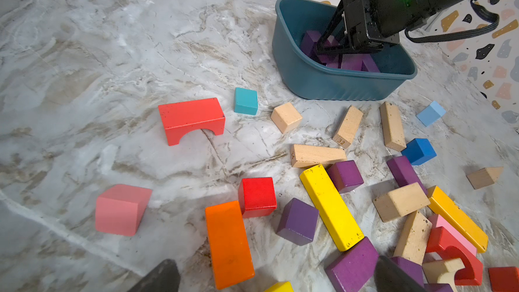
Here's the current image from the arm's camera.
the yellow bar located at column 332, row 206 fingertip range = 5 in.
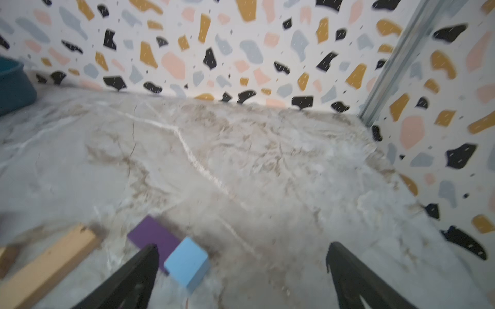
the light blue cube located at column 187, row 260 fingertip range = 4 in.
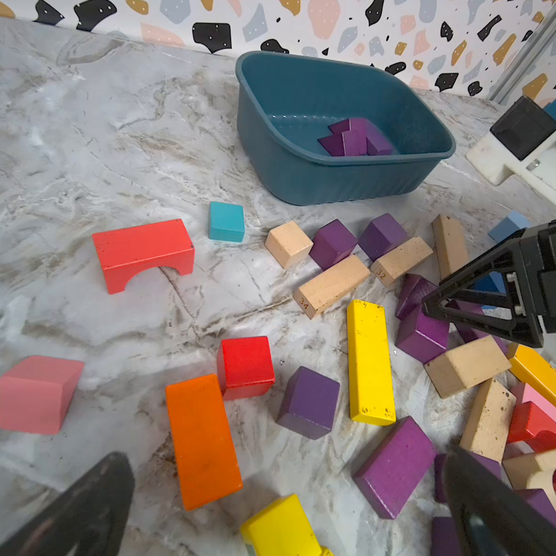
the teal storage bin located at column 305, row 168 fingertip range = 9 in.
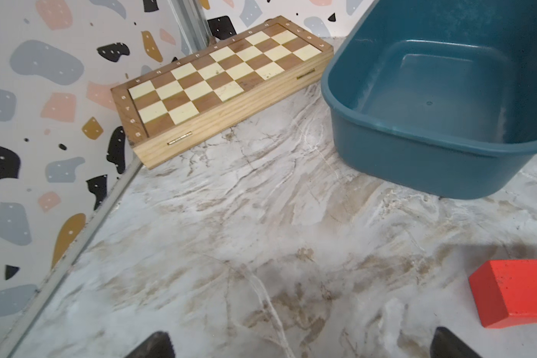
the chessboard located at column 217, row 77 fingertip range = 11 in.
